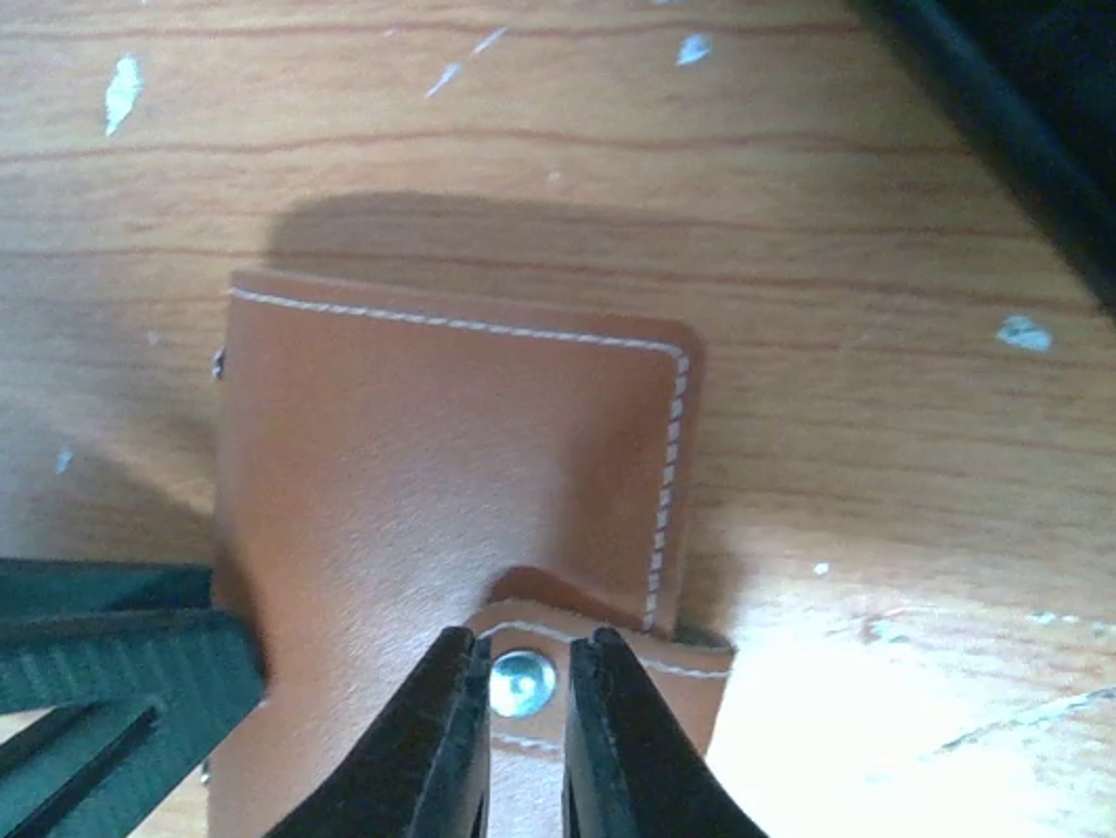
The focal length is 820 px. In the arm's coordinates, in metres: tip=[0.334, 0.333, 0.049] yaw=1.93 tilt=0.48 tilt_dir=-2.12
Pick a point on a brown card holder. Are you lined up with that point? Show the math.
Brown card holder: pixel (438, 459)
Spot straight below the gripper: (590, 591)
Error right in the image ≈ -0.023 m
Error up in the image ≈ 0.018 m
Image right, in the arm's axes = (cos(yaw), sin(yaw)) = (cos(1.93), sin(1.93)) = (-0.352, 0.936)
Image up, in the arm's axes = (-sin(yaw), cos(yaw)) = (-0.936, -0.352)
Move = error right × image right + error up × image up = -0.023 × (-0.352, 0.936) + 0.018 × (-0.936, -0.352) = (-0.009, -0.028) m
Goal = tip + move = (0.334, 0.333) + (-0.009, -0.028) = (0.325, 0.305) m
Length of the move = √((-0.009)² + (-0.028)²) = 0.029 m
Lined up (within 0.02 m)? 0.029 ≥ 0.02, so no
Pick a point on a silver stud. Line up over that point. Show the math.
Silver stud: pixel (522, 679)
Spot straight below the gripper: (590, 591)
Error right in the image ≈ -0.011 m
Error up in the image ≈ -0.014 m
Image right, in the arm's axes = (cos(yaw), sin(yaw)) = (cos(1.93), sin(1.93)) = (-0.352, 0.936)
Image up, in the arm's axes = (-sin(yaw), cos(yaw)) = (-0.936, -0.352)
Move = error right × image right + error up × image up = -0.011 × (-0.352, 0.936) + (-0.014) × (-0.936, -0.352) = (0.017, -0.005) m
Goal = tip + move = (0.334, 0.333) + (0.017, -0.005) = (0.351, 0.328) m
Length of the move = √(0.017² + (-0.005)²) = 0.018 m
Lined up before moving (within 0.02 m)? 0.018 < 0.02, so yes
